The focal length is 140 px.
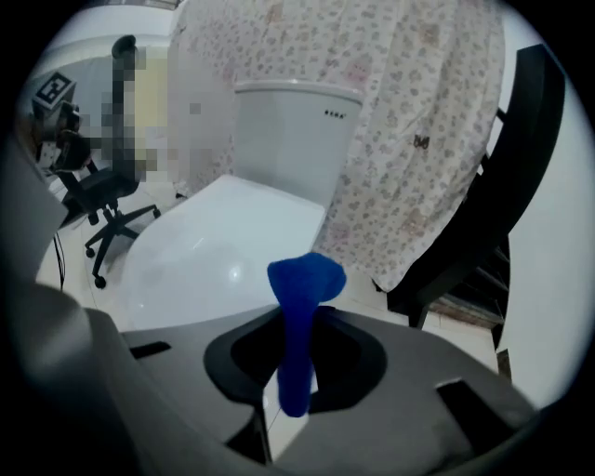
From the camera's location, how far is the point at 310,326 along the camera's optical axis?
0.286 ft

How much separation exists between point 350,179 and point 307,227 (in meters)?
0.353

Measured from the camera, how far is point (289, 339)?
3.41 inches

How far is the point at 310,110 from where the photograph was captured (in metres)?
0.257

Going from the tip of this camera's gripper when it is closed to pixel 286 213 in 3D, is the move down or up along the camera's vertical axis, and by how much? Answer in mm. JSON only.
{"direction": "up", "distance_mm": 110}

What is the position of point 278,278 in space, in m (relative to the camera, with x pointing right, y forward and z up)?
(-0.015, 0.096, -0.029)

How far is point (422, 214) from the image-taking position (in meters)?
0.506

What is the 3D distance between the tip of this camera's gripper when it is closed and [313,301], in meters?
0.026

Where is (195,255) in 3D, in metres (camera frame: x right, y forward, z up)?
(-0.195, 0.228, -0.033)

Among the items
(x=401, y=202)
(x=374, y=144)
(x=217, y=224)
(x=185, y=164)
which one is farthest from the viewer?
(x=185, y=164)

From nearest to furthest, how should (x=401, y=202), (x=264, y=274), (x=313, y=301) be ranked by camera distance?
1. (x=313, y=301)
2. (x=264, y=274)
3. (x=401, y=202)

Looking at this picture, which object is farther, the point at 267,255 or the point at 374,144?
the point at 374,144

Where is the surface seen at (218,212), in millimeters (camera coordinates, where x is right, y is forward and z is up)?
(-192, 301, 59)

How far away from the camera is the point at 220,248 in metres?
0.247

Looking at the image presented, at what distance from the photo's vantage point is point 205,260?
22.7 centimetres

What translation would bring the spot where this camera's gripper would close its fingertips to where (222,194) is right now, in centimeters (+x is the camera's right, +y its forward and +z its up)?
(-20.0, 23.5, 16.8)

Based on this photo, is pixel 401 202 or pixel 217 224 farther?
pixel 401 202

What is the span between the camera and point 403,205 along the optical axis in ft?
1.731

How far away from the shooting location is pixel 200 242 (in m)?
0.246

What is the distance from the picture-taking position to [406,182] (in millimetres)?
470

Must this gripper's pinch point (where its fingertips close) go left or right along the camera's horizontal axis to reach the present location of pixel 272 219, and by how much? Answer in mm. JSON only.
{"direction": "left", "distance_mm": 53}

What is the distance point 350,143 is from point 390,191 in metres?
0.331

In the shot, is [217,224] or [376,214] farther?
[376,214]

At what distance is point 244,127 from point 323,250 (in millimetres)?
645

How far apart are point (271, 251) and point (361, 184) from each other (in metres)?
0.462

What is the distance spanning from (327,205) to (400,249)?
1.713 feet

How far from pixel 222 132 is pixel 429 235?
114.6 cm
